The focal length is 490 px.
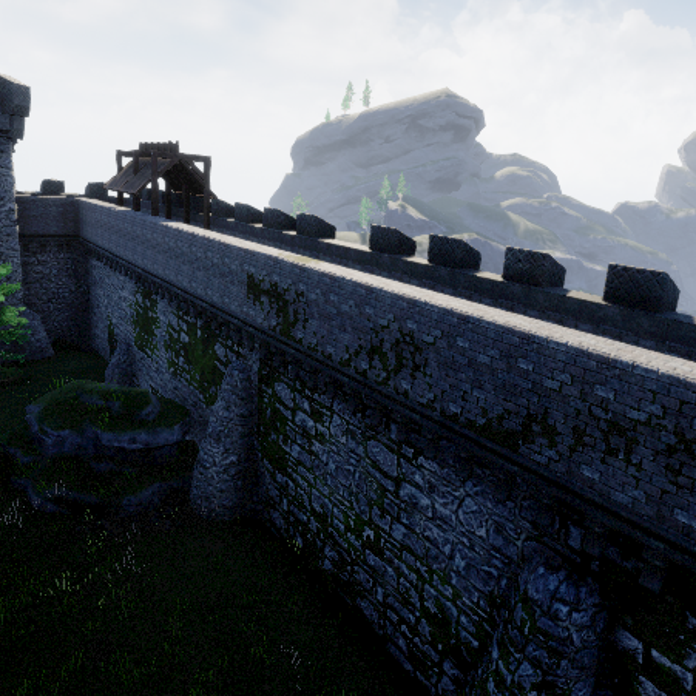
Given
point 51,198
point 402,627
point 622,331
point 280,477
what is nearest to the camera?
point 622,331

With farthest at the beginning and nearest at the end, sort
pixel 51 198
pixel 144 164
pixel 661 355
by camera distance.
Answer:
pixel 51 198 → pixel 144 164 → pixel 661 355

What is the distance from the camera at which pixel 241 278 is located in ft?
57.7

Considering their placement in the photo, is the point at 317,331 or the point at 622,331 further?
the point at 317,331

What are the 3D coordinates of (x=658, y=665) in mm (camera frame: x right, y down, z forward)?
(5365, 5417, 8809)

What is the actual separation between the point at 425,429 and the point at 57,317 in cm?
3443

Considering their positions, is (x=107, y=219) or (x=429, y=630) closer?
(x=429, y=630)

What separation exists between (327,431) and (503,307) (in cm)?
651

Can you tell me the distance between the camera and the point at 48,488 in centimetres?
2001

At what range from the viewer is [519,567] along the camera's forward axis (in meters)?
10.8

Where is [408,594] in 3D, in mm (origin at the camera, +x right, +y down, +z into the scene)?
(1655, 6457, 13869)

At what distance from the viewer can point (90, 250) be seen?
35183mm

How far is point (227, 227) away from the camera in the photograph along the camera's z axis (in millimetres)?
26597

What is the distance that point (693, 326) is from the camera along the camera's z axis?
10234 mm

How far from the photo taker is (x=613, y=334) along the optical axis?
1163cm

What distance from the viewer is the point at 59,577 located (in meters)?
17.1

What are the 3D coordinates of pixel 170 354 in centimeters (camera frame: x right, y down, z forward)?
(-879, 16, 2565)

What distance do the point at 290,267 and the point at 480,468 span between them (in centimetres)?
793

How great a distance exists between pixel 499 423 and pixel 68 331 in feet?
121

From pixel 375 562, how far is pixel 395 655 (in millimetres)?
2484

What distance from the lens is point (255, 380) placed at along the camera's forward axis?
18928 mm

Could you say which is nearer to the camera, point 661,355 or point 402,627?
point 661,355

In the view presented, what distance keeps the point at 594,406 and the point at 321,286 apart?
26.1ft
